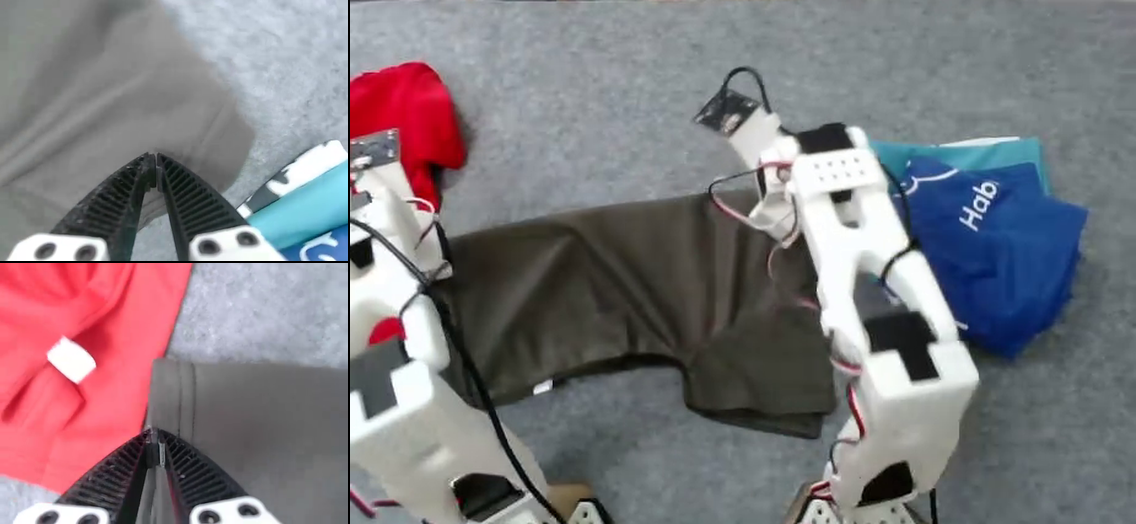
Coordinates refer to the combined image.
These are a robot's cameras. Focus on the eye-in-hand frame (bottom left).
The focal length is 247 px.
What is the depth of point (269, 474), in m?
0.12
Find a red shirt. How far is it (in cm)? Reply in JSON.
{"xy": [81, 317], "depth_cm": 10.0}
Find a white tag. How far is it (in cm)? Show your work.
Pixel: (71, 359)
Opposite edges: (55, 344), (86, 375)
Span in pixels = sqrt((86 - 55)^2 + (375 - 344)^2) = 44 px
Actual span: about 1.8 cm
Depth = focal length * actual span / span in pixels = 247 * 1.8 / 44 = 10.1 cm
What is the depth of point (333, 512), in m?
0.12
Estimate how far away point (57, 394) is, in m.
0.12
